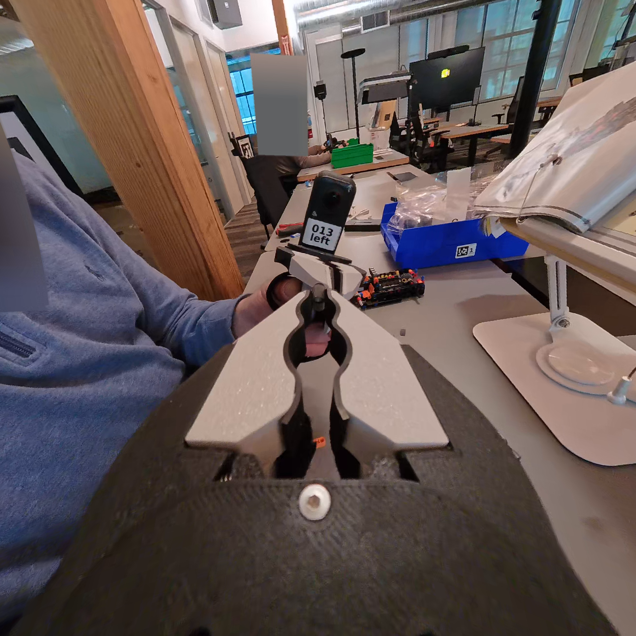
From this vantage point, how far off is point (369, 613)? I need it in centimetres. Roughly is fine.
Somewhere near 4 centimetres.
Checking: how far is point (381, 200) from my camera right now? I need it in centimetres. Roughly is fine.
It's roughly 116 centimetres from the lens.
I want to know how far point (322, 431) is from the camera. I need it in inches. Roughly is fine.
Roughly 13 inches from the viewpoint.
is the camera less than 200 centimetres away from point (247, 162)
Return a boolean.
true
